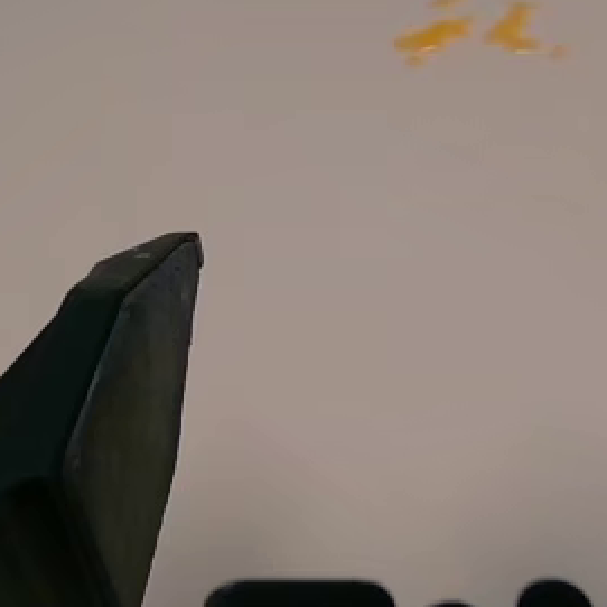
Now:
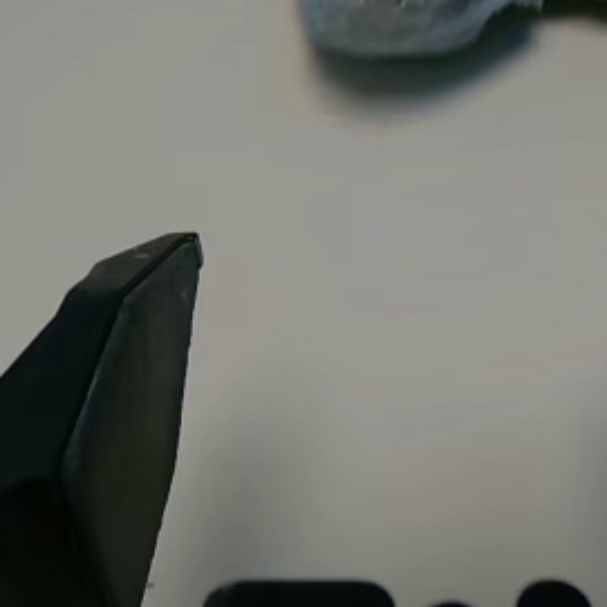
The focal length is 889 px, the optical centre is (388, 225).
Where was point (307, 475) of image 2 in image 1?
[259, 528]
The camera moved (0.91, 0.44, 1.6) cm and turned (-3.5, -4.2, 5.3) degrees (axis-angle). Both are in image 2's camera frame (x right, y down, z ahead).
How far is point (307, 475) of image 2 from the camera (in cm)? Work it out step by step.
Same point in image 1: (259, 528)
Lens distortion: small
Corrected for the turn = (259, 528) rotated by (3.5, 4.2, -5.3) degrees = (352, 474)
Disparity in x = 352 − 307 = 45 px
Pixels from centre = 352 − 388 = -36 px
Depth = (focal length × move right − pixels from centre × move ahead) / disparity = (889 × 0.91 − (-36) × 1.6) / 45 = (808.99 − (-57.6)) / 45 = 866.59 / 45 = 19.3 cm
